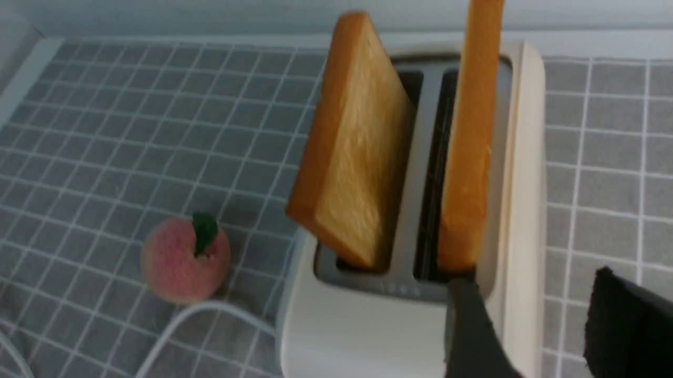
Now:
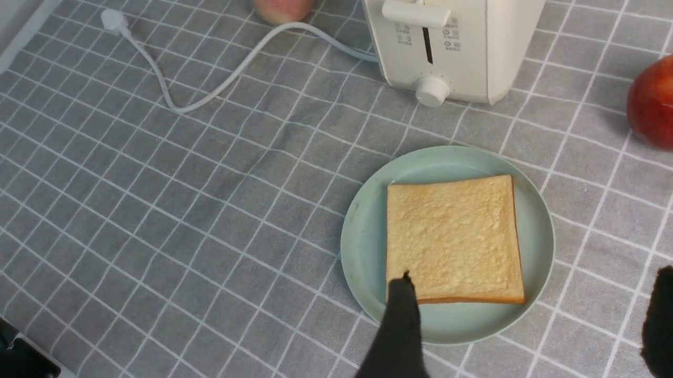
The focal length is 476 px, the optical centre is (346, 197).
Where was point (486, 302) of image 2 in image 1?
out of view
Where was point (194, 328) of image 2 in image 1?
out of view
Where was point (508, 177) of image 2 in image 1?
out of view
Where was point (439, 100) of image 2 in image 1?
out of view
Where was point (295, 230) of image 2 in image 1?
out of view
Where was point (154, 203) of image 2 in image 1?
out of view
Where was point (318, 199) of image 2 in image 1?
out of view
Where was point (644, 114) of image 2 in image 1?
out of view
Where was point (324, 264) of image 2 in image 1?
out of view
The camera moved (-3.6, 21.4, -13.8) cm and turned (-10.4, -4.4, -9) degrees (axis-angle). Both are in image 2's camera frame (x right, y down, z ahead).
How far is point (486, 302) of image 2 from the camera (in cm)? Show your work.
Match in image 1: out of view, so can't triangulate
Depth by eye ≈ 40.3 cm
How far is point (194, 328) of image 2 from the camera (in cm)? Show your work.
Match in image 1: out of view, so can't triangulate
Depth by eye ≈ 47.9 cm
